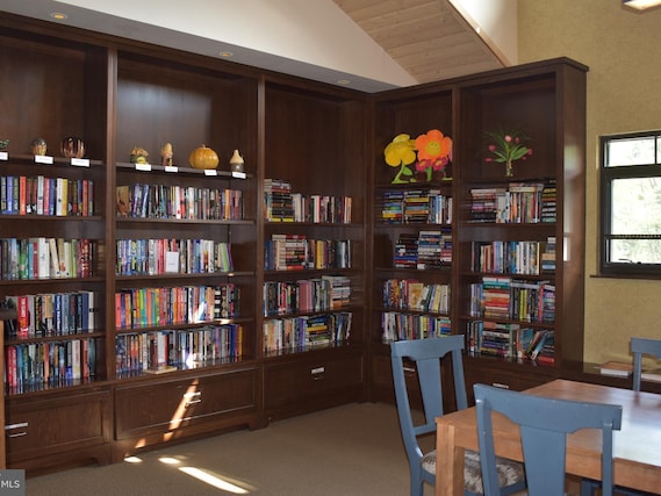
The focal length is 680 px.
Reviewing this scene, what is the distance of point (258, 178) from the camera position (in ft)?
16.1

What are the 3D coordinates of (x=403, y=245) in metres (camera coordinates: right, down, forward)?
(0.61, -0.02, 5.71)

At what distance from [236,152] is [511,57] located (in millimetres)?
2333

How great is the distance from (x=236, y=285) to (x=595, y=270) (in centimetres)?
262

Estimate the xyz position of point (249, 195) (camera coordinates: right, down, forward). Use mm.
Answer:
(-597, -384, 4973)

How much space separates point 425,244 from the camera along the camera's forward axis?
5.54 meters

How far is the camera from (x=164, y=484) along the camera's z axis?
3.78m

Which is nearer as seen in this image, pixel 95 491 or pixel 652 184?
pixel 95 491

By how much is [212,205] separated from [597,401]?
2.92m

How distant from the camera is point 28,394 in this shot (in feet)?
12.4

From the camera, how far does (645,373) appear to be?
4.40m

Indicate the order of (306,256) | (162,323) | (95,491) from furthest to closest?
1. (306,256)
2. (162,323)
3. (95,491)

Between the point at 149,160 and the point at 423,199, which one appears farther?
the point at 423,199

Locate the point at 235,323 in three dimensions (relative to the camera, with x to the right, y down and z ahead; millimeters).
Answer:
(-701, 555, 4982)

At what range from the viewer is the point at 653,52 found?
15.5ft

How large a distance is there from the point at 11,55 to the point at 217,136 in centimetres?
152

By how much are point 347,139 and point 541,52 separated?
5.55 ft

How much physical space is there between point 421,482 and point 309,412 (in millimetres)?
2412

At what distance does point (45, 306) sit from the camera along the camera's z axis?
407 cm

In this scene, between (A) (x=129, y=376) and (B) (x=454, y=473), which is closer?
(B) (x=454, y=473)

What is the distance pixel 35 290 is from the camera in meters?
4.26

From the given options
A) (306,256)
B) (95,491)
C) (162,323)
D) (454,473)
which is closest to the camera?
(454,473)

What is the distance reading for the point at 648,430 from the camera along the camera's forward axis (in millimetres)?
2445
